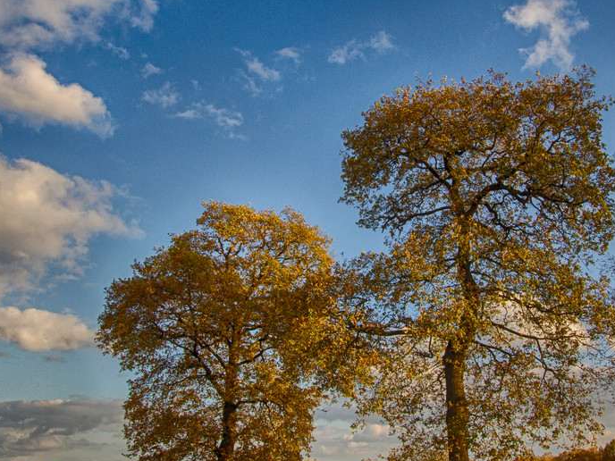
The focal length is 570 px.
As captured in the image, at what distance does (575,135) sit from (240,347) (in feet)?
48.0

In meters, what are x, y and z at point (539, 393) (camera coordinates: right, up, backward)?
(6.30, -4.35, -14.83)

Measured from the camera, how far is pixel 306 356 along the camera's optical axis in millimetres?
16959

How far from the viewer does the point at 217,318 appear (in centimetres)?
2263

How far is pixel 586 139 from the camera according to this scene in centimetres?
1553

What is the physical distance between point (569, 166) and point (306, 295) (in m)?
8.86

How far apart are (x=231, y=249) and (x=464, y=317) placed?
11971 millimetres

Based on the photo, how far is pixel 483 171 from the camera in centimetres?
1662

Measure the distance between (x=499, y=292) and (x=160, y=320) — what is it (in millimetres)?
13606

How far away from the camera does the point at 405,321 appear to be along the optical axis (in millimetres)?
15543

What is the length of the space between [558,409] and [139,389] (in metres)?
15.3

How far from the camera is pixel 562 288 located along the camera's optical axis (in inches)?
567

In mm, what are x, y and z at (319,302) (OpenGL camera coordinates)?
(527, -2125, -17366)

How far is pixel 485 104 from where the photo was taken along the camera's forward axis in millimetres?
16690

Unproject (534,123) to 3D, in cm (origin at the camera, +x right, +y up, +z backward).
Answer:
(688, 319, -1625)

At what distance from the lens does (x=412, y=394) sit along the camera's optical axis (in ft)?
51.2

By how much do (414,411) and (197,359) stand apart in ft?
34.3

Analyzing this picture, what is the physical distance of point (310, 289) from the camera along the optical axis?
18886 millimetres
